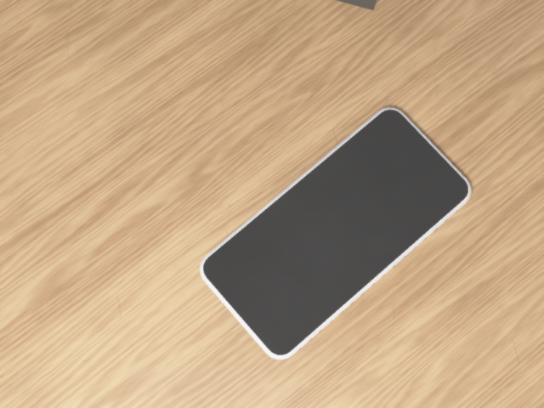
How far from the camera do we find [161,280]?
565mm

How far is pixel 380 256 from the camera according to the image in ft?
1.84

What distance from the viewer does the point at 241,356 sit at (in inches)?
21.79

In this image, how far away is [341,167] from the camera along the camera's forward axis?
0.58 meters

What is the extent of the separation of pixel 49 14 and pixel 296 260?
8.79 inches

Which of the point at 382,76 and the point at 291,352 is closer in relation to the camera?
the point at 291,352

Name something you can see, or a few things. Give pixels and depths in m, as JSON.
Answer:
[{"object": "phone", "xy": [334, 232], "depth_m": 0.565}]

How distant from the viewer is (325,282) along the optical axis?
557mm

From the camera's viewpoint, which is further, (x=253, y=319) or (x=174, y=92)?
(x=174, y=92)

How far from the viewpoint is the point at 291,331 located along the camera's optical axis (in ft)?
1.80

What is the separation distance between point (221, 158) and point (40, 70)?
0.13m

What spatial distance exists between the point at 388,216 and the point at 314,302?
0.222 ft

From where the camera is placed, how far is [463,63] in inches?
23.76

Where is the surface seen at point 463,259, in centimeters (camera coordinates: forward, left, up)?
(57.0, -11.4, -3.3)

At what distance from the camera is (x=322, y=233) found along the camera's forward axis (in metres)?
0.56

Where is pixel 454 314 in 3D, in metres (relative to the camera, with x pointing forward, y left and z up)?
(0.561, -0.106, -0.065)

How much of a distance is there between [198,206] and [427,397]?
174mm
